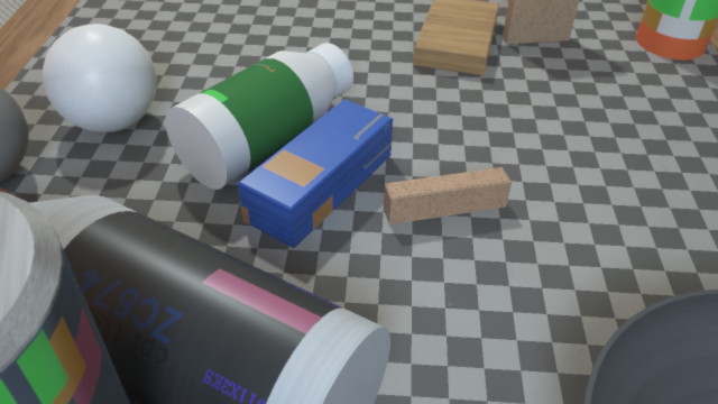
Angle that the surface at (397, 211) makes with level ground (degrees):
90
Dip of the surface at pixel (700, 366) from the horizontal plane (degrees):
34
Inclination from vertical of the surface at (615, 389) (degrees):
44
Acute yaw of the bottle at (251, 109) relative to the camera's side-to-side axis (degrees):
50
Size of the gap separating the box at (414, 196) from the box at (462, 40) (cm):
11.0
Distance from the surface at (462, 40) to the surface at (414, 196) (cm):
15.6
